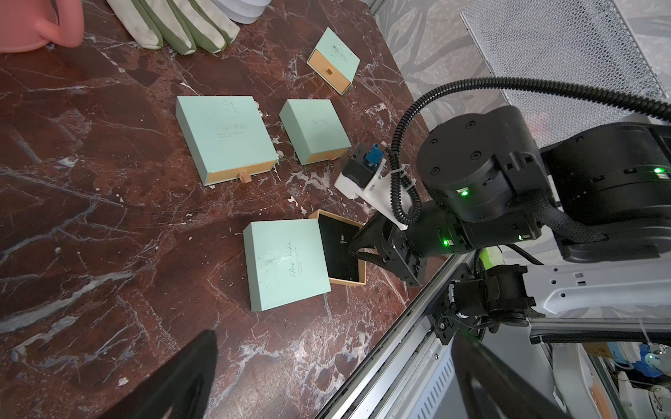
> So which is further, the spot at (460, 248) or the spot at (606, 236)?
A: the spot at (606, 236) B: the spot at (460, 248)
B
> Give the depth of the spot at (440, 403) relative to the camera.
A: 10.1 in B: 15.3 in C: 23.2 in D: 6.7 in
B
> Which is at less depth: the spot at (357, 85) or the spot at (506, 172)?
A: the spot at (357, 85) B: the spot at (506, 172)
B
